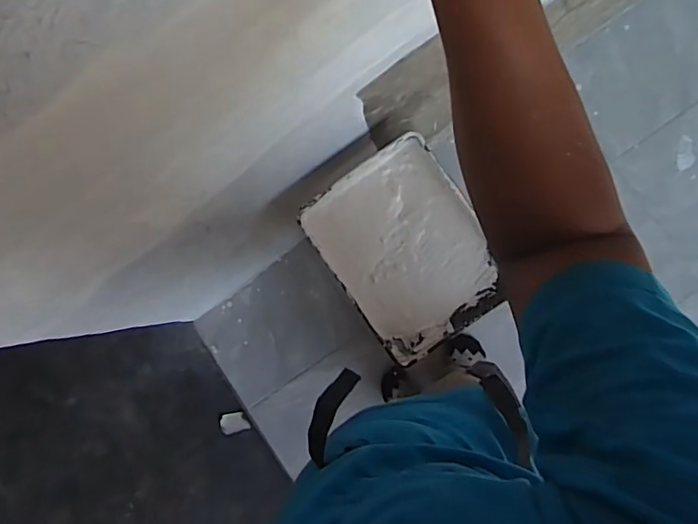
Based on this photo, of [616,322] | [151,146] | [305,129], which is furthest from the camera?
[305,129]

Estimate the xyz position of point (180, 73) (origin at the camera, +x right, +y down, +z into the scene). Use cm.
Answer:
(-15.8, -17.6, 51.1)

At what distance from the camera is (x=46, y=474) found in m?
1.57

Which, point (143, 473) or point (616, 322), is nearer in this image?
point (616, 322)

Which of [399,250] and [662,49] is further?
[662,49]

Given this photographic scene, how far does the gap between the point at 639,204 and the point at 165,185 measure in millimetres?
1210

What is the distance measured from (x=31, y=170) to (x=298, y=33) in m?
0.29

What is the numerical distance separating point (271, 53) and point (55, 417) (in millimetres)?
1418

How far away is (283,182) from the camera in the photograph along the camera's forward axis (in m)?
0.96

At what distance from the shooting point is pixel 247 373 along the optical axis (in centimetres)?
150.3

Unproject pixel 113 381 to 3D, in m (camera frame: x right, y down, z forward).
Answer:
(-0.674, 0.341, 1.559)

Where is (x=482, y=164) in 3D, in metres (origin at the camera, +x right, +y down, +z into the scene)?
(0.091, -0.067, 0.371)

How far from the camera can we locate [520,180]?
35.9 centimetres

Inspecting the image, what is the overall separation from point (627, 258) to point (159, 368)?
1.43m

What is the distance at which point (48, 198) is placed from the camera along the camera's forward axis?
1.826ft

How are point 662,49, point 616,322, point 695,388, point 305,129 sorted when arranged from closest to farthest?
point 695,388 < point 616,322 < point 305,129 < point 662,49

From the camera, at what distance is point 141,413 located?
155.8 cm

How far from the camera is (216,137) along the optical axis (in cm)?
68.4

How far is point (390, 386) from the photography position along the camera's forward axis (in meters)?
1.43

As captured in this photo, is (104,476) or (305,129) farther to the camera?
(104,476)

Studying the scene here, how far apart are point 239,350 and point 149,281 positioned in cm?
55.8

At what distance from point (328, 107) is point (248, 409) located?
3.171ft

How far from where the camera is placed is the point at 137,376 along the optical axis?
1.56m
